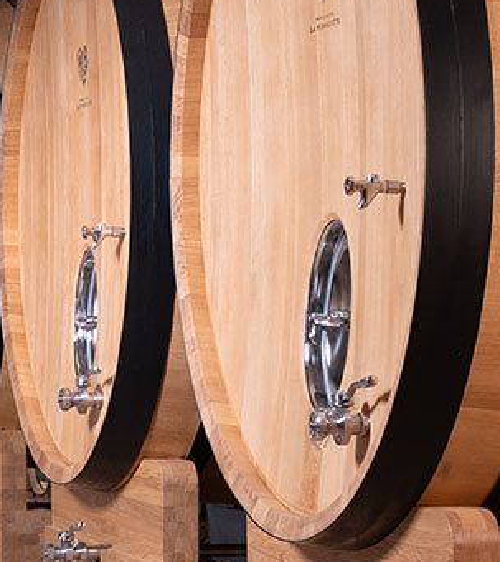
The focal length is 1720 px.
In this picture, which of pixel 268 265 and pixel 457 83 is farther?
pixel 268 265

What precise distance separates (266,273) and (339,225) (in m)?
0.29

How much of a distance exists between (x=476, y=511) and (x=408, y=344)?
26cm

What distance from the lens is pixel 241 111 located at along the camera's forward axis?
9.25ft

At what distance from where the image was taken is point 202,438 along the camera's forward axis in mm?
3419

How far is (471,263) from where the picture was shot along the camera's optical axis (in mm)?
2073

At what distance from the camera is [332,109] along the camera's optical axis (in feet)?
8.07

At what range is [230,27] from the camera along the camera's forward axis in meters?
2.87

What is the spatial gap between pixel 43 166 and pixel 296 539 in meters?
1.75

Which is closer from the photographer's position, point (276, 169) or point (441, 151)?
point (441, 151)

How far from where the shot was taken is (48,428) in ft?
12.6

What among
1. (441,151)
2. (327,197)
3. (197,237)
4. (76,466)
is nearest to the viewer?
(441,151)

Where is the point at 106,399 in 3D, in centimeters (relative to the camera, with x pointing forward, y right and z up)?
(339, -28, -23)

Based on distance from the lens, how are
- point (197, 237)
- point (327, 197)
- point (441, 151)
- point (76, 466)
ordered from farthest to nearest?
point (76, 466) → point (197, 237) → point (327, 197) → point (441, 151)

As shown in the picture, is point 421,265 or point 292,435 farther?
point 292,435

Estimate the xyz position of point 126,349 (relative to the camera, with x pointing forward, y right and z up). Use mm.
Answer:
(3279, -236, -131)

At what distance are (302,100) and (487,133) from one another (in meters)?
0.55

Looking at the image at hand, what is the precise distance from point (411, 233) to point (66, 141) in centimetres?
178

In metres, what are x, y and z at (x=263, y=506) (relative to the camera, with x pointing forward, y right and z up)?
(2.55, 0.02, -0.33)

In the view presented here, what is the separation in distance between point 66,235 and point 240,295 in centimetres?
107

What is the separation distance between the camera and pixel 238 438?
275 cm

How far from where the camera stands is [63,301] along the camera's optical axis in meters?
3.78

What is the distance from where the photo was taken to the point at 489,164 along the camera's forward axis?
2.07 metres
